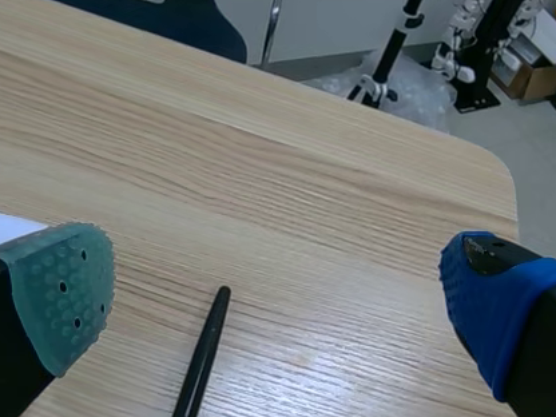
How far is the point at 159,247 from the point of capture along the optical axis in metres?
0.313

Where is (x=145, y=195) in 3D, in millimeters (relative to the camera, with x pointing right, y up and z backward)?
(-82, 8, -335)

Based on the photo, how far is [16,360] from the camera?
0.095 m

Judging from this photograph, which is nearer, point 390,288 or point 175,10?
point 390,288

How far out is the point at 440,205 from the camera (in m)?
0.374

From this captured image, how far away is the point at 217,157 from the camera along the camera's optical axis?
0.365m

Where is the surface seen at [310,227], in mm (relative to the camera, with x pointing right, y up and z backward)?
(22, -13, -341)

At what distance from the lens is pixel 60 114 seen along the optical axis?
364mm

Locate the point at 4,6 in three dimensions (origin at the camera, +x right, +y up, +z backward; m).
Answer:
(-0.207, 0.154, -0.422)

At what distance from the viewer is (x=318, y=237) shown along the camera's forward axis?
0.338m

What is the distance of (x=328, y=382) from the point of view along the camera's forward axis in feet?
0.911

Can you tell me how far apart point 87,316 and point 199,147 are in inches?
10.36

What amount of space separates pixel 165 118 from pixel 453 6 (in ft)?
4.704

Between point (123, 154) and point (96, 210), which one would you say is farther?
point (123, 154)

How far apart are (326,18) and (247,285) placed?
4.069ft

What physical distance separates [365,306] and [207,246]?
102 millimetres

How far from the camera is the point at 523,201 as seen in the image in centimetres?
142.0

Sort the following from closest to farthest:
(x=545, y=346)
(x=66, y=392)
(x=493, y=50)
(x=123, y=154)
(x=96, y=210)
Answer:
1. (x=545, y=346)
2. (x=66, y=392)
3. (x=96, y=210)
4. (x=123, y=154)
5. (x=493, y=50)

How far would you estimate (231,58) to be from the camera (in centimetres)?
79.3

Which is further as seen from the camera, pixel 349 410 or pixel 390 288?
pixel 390 288

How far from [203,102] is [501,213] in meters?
0.237

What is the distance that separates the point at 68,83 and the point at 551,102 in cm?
177.9

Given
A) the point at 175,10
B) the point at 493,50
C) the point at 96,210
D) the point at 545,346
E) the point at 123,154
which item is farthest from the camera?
the point at 493,50
